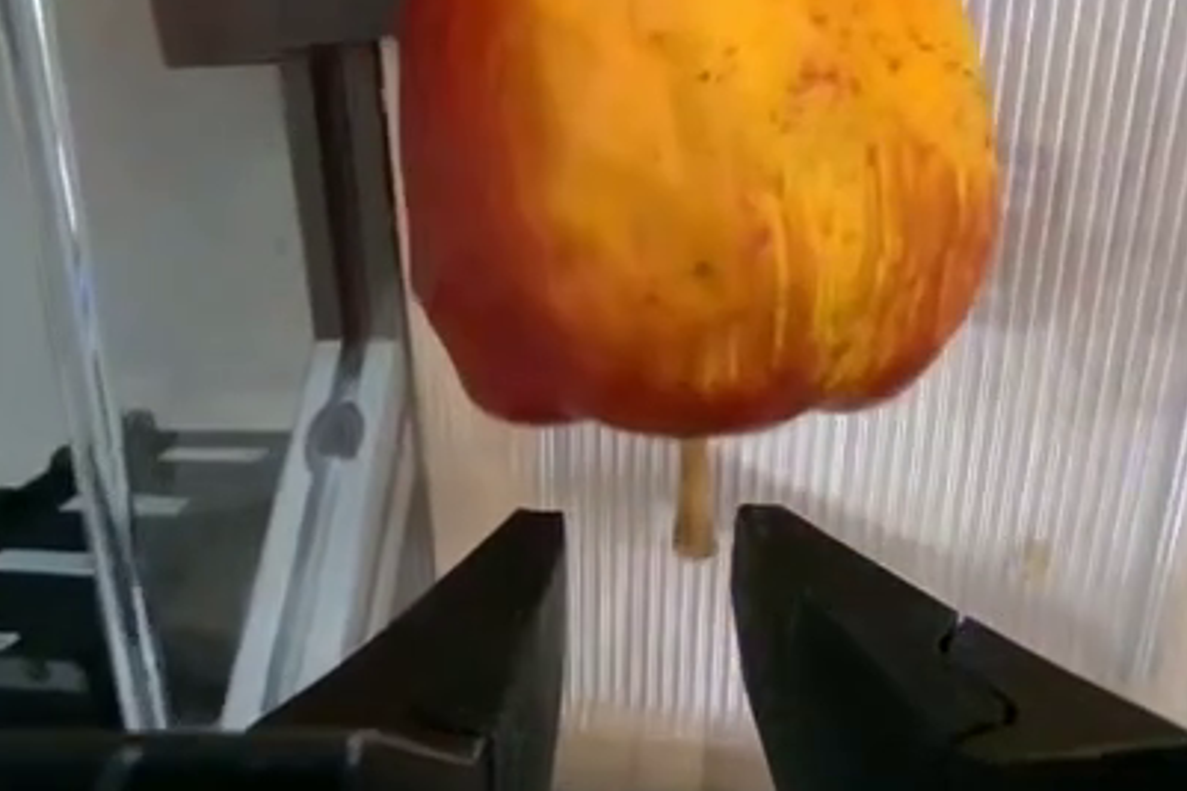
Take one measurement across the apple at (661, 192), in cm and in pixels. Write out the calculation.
Physical size ≈ 6.1 cm
Edges: (407, 192), (999, 192)
Apparent size = 999 − 407 = 592 px
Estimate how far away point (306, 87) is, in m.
0.17
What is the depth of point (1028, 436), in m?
0.17
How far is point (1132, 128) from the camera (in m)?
0.15
